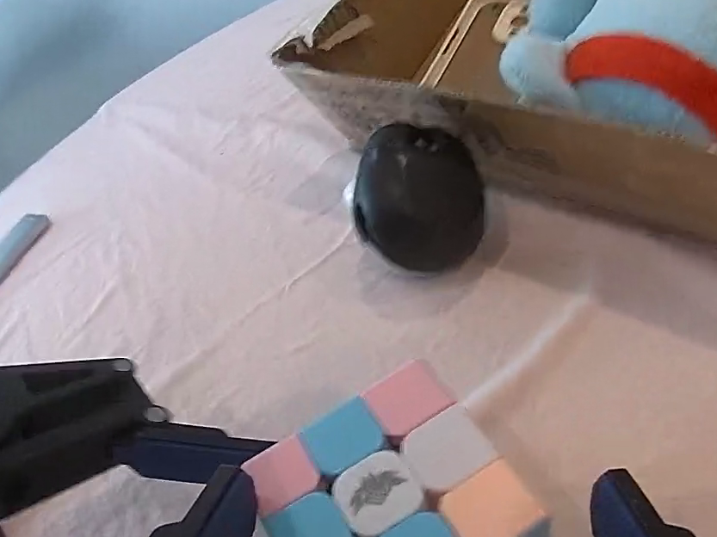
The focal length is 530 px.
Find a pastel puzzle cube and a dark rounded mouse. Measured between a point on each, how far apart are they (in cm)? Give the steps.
Pastel puzzle cube: pixel (397, 519), depth ≈ 10.8 cm
Dark rounded mouse: pixel (421, 193), depth ≈ 20.2 cm
Difference across the image ≈ 9.2 cm
Depth difference = 20.2 − 10.8 = 9.4 cm
Straight-line distance = √(difference across the image² + depth difference²) = √(9.2² + 9.4²) = 13.2 cm
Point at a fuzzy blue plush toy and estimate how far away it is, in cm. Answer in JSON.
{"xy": [703, 29], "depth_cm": 15.0}
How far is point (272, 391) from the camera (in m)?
0.215
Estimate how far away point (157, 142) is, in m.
0.450
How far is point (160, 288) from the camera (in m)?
0.285
